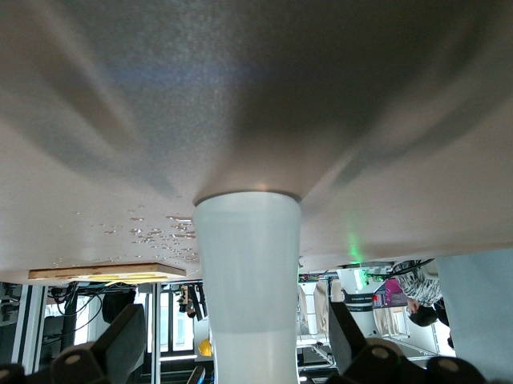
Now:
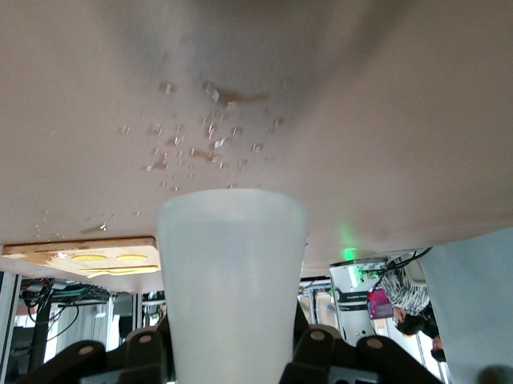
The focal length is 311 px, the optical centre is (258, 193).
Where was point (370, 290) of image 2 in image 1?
[375, 293]
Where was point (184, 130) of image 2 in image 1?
[162, 229]
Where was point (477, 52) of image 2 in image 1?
[398, 195]
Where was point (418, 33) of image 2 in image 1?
[337, 193]
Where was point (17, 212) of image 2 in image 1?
[36, 259]
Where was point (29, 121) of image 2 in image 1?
[34, 232]
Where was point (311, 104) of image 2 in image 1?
hidden
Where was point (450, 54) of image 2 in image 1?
[375, 196]
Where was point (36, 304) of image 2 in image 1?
[64, 301]
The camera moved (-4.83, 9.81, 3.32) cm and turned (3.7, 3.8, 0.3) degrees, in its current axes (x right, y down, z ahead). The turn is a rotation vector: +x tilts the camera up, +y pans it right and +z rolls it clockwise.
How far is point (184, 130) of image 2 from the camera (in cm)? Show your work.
Match in image 1: (162, 229)
Lens distortion: small
With the camera's turn undone = (162, 229) rotated by (-3.7, -3.8, -0.3) degrees = (138, 251)
Shift in y = 251 − 130 = 121 px
Pixels from centre = 251 − 193 = 58 px
Depth = (focal length × move down − pixels from centre × move ahead) ÷ shift = (311 × 9.81 − 58 × 3.32) ÷ 121 = (3050.91 − 192.56) ÷ 121 = 2858.35 ÷ 121 = 23.6 cm
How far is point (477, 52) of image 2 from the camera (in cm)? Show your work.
Match in image 1: (398, 195)
Lens distortion: small
With the camera's turn undone = (398, 195) rotated by (-3.7, -3.8, -0.3) degrees = (374, 214)
Shift in y = 214 − 52 = 162 px
Pixels from centre = 214 − 193 = 21 px
Depth = (focal length × move down − pixels from centre × move ahead) ÷ shift = (311 × 9.81 − 21 × 3.32) ÷ 162 = (3050.91 − 69.72) ÷ 162 = 2981.19 ÷ 162 = 18.4 cm
